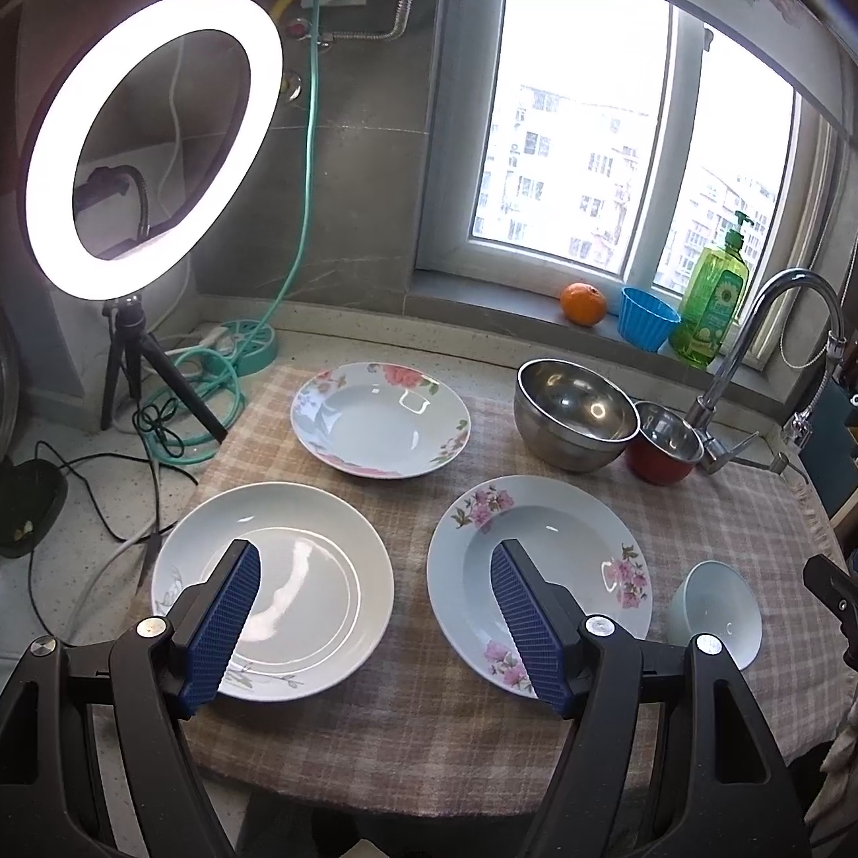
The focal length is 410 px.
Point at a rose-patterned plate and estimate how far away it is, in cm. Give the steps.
Location: (379, 420)
Opposite edges: (290, 413), (471, 428)
Size in pixels = sqrt((471 - 290)**2 + (428 - 413)**2) = 182 px
Actual size ~ 18.1 cm
Distance = focal length * actual size / size in pixels = 410 * 18.1 / 182 = 40.8 cm
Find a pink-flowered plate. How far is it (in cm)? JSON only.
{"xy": [579, 550], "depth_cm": 32.4}
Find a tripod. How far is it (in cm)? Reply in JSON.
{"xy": [132, 321], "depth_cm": 33.1}
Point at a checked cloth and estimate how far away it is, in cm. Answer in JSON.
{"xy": [418, 725], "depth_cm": 23.1}
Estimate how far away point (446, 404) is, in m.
0.44
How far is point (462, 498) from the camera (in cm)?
33.9
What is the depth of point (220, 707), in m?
0.23
